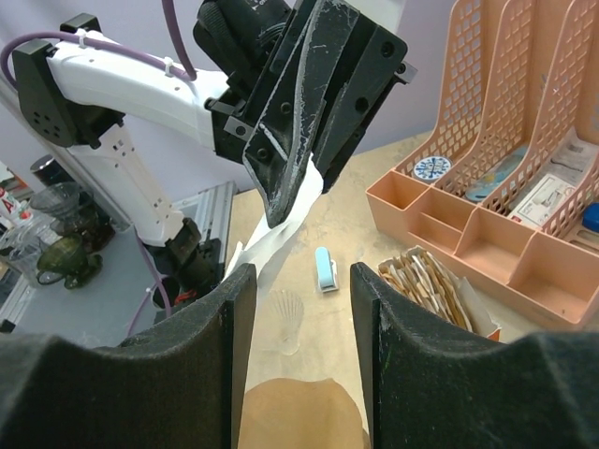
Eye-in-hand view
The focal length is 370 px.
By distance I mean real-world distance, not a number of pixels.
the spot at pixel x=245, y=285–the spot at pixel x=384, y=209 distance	0.492 meters
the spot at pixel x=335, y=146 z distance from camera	0.186 meters
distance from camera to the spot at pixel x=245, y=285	0.118 meters
